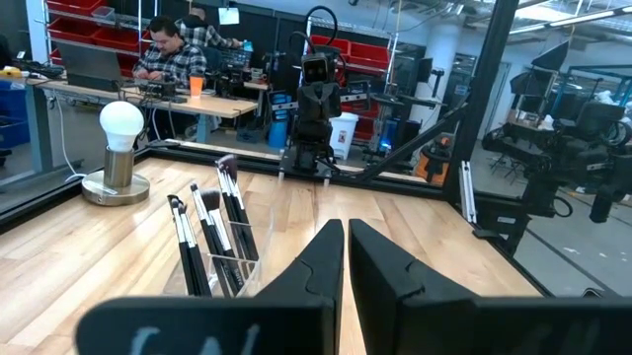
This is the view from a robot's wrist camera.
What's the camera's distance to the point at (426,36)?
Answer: 4030mm
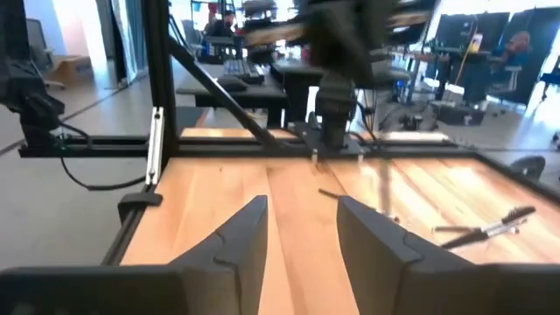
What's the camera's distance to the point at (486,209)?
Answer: 490mm
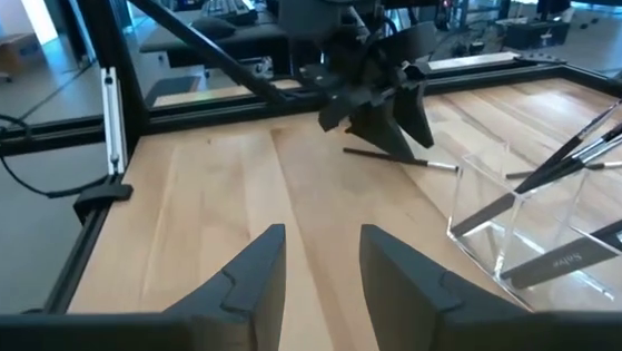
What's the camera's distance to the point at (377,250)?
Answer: 90mm
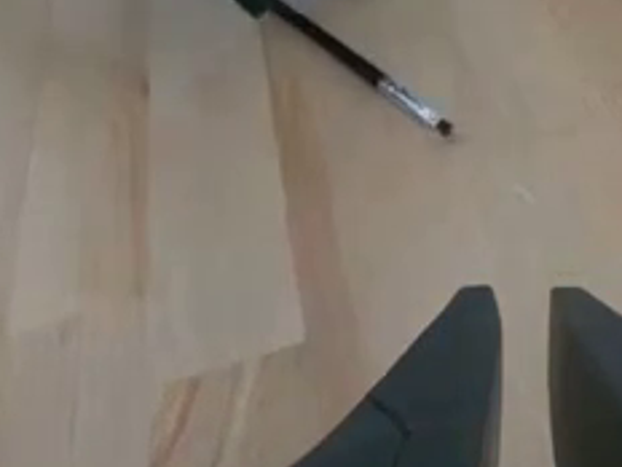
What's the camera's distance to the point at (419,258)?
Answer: 254mm
